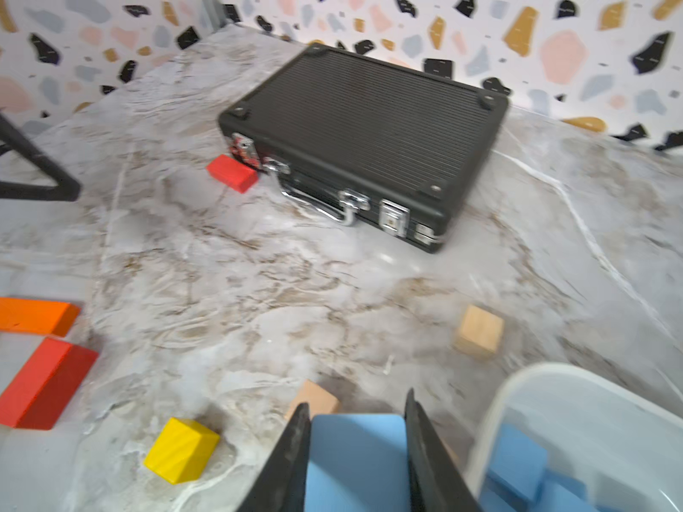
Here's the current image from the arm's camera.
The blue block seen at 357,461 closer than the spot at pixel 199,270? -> Yes
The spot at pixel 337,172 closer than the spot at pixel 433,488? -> No
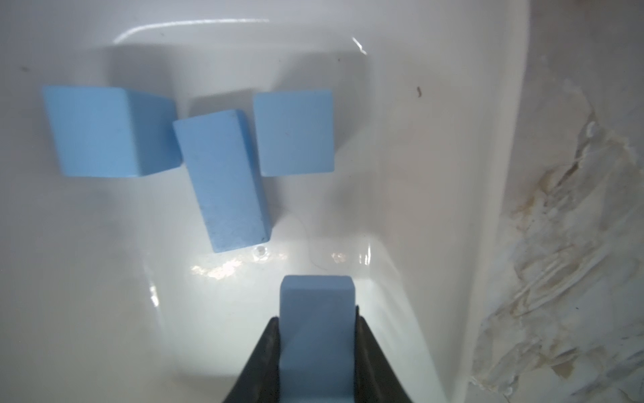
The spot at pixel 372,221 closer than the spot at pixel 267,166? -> No
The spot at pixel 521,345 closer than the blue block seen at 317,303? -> No
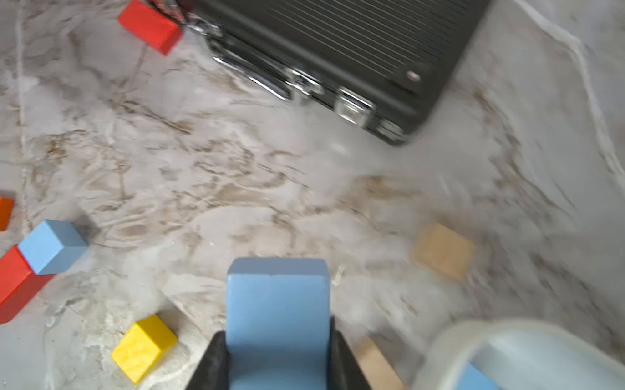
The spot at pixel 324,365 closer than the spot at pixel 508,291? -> Yes
